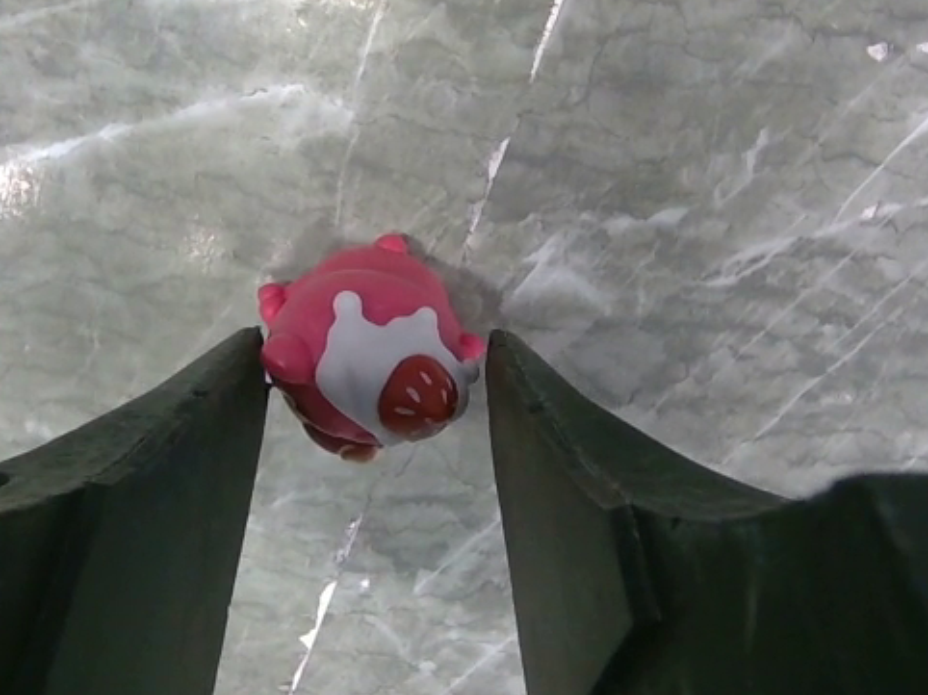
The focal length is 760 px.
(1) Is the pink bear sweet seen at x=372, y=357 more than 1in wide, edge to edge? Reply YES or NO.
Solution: YES
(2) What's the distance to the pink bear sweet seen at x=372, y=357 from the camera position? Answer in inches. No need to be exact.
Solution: 6
